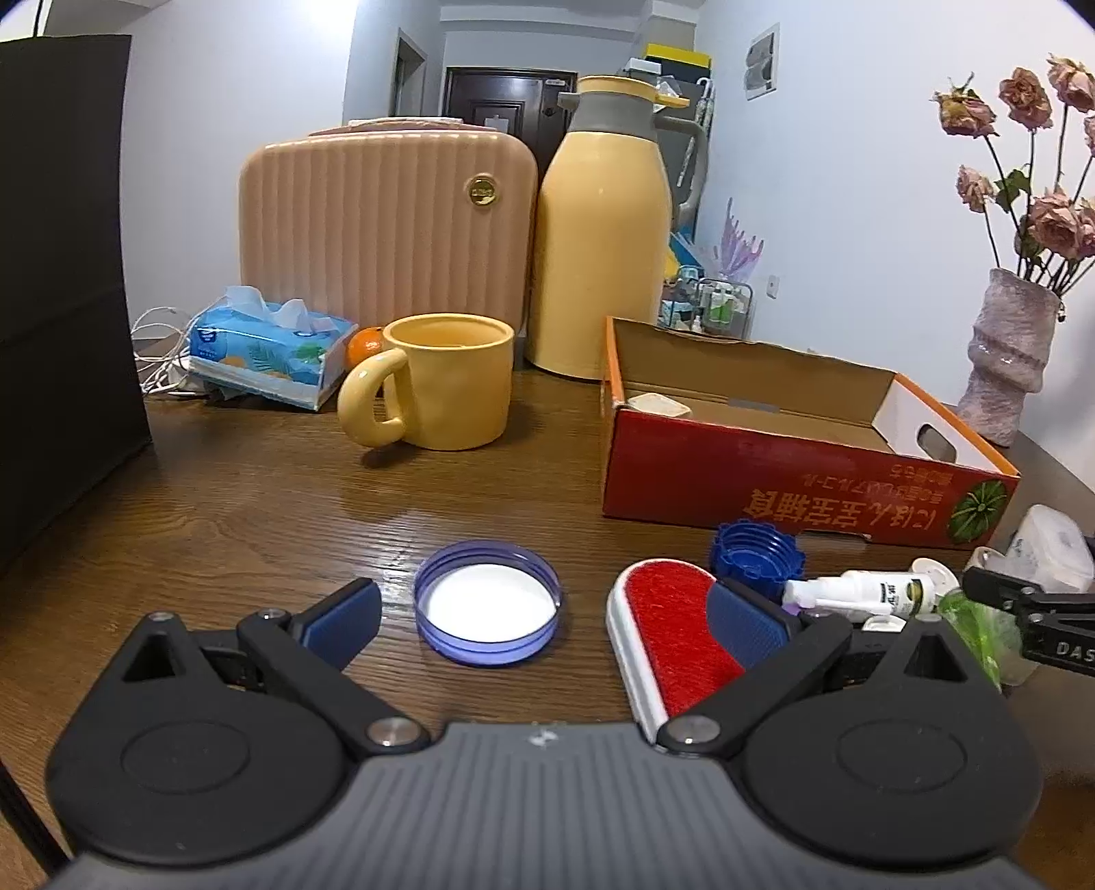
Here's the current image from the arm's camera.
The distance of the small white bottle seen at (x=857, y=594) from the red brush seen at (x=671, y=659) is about 0.120 m.
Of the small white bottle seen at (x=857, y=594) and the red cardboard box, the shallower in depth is the small white bottle.
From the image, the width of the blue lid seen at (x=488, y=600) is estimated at 0.068 m.
